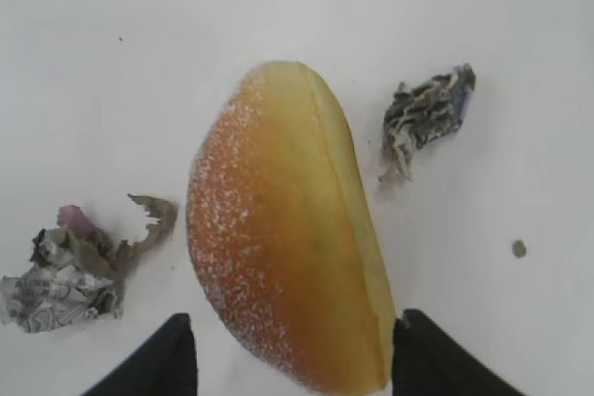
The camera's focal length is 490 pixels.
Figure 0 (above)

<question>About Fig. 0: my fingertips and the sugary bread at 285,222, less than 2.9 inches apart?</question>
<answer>Yep.</answer>
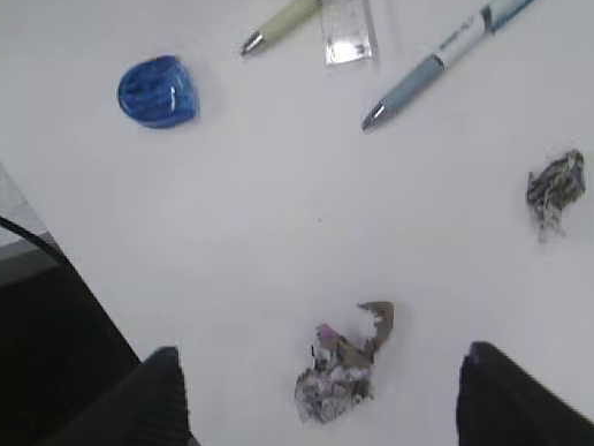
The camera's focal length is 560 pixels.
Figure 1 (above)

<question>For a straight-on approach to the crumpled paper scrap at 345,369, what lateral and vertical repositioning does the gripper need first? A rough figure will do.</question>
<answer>1 inch to the right, 4 inches down.</answer>
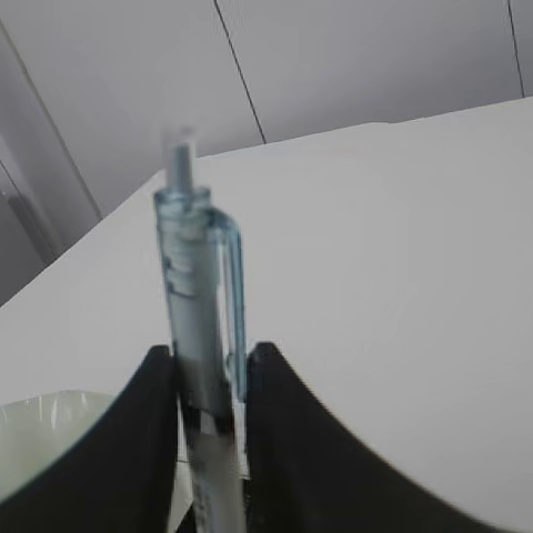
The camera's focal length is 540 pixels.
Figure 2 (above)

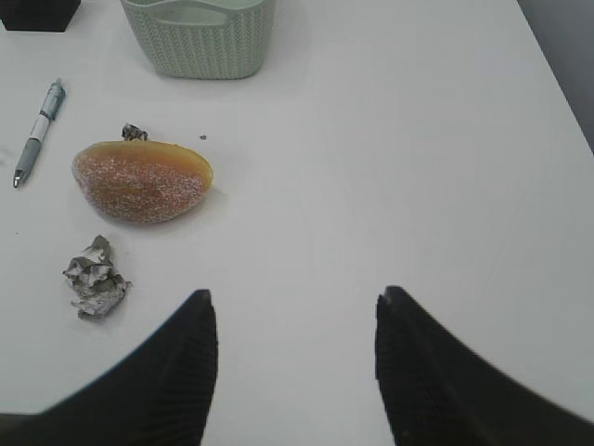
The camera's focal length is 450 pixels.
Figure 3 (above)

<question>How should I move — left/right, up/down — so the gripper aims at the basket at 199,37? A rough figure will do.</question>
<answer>3 inches to the left, 1 inch up.</answer>
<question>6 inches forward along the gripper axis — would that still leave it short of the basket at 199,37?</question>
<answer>Yep.</answer>
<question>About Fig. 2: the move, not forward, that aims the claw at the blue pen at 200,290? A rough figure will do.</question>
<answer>0 inches to the left, 1 inch up.</answer>
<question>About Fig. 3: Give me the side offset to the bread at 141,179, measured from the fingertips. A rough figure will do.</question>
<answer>4 inches to the left.</answer>
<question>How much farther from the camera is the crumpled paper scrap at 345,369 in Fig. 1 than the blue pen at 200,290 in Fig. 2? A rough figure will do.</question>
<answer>8 inches.</answer>
